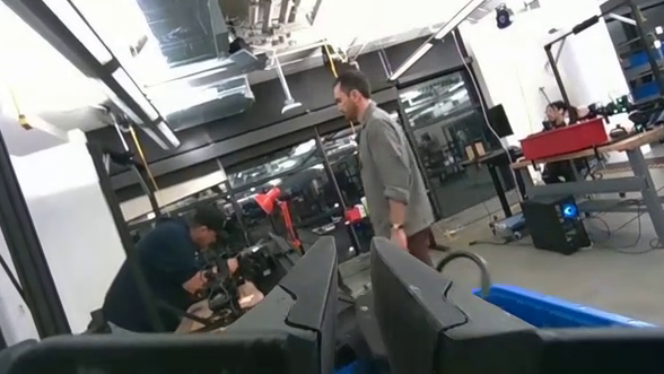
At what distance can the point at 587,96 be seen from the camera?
3.912 m

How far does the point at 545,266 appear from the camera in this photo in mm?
3225

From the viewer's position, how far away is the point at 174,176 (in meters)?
5.119

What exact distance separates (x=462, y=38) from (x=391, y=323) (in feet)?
20.991

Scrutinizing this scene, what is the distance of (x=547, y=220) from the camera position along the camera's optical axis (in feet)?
11.152

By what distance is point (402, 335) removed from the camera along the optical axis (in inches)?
3.17

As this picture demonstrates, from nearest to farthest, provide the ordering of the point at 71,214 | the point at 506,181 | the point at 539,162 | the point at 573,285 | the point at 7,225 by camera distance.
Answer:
the point at 7,225
the point at 71,214
the point at 573,285
the point at 539,162
the point at 506,181

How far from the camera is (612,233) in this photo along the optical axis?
10.976 ft

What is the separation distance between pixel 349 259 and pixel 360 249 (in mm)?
211

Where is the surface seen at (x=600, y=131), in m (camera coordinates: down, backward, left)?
(-0.454, -3.027, -2.197)

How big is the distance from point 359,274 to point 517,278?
2.003 metres

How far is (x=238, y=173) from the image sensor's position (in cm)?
516.4

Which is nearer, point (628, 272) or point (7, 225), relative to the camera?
point (7, 225)

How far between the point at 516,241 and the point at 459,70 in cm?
285.1

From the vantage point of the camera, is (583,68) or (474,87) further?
(474,87)

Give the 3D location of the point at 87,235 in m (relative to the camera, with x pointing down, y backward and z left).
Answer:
(0.302, -2.251, 1.523)

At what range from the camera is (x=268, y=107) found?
5.310 meters

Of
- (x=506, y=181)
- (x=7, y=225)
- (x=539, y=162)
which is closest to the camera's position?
(x=7, y=225)

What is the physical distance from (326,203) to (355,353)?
479.9cm

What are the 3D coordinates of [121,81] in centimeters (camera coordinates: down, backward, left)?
(-69.8, -241.2, 140.0)

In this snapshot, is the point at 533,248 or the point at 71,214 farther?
the point at 533,248

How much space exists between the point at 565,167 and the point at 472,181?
1980mm

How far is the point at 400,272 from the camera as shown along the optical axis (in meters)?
0.082
